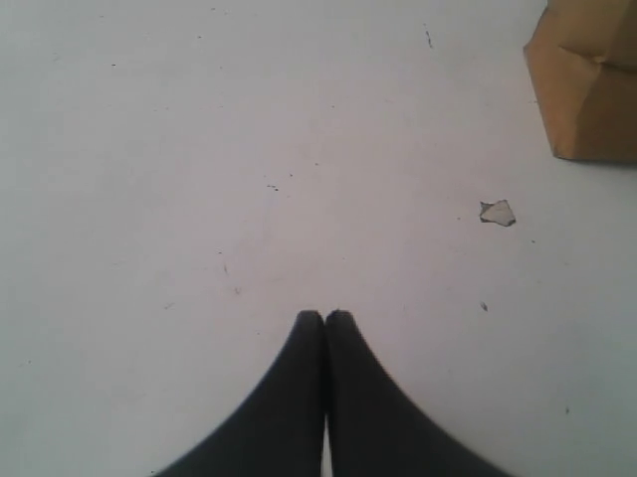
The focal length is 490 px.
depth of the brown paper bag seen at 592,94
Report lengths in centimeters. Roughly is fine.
30 cm
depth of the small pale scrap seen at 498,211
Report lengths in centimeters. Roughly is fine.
32 cm
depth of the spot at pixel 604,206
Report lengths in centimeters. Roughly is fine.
32 cm
